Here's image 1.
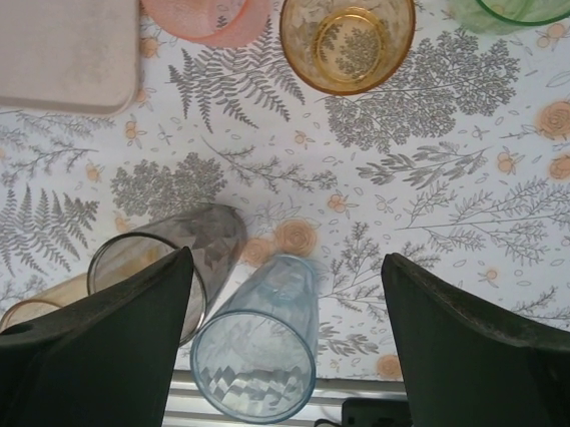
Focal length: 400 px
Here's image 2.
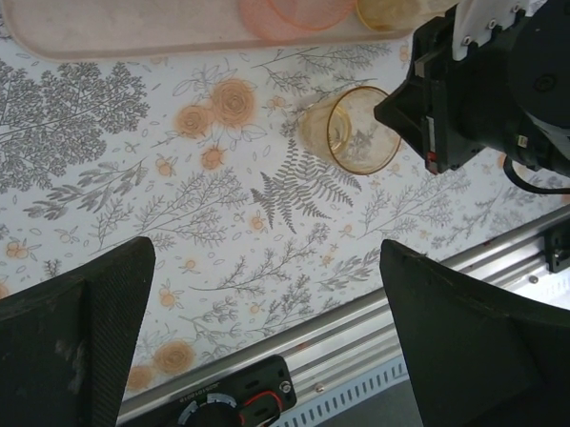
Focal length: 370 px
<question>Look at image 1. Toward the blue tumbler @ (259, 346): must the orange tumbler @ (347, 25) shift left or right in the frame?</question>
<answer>left</answer>
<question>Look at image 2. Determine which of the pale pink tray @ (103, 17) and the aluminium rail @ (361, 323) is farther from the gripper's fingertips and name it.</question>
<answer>aluminium rail</answer>
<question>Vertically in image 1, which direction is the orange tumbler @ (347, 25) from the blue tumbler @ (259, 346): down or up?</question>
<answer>up</answer>
